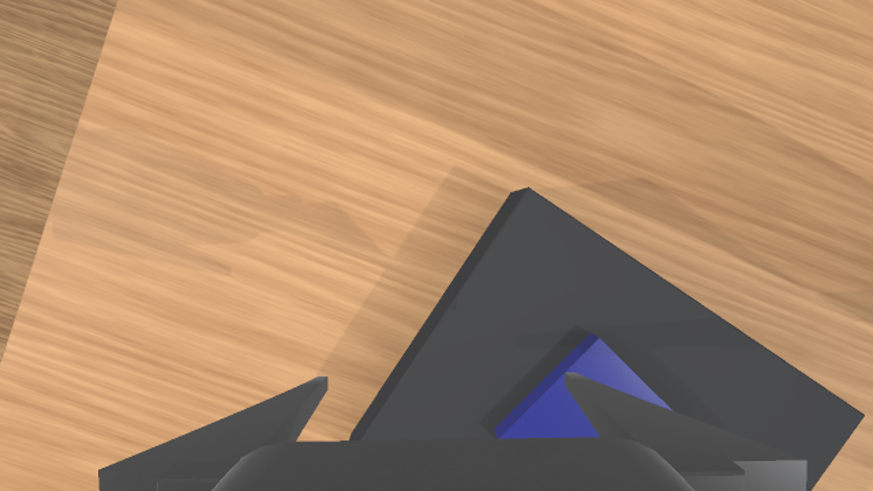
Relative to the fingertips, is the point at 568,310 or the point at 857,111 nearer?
I'd say the point at 568,310.
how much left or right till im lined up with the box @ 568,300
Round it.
Estimate: 5 cm right.
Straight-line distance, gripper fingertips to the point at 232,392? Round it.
14 cm.
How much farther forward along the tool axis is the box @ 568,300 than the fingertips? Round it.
That'd be 4 cm.
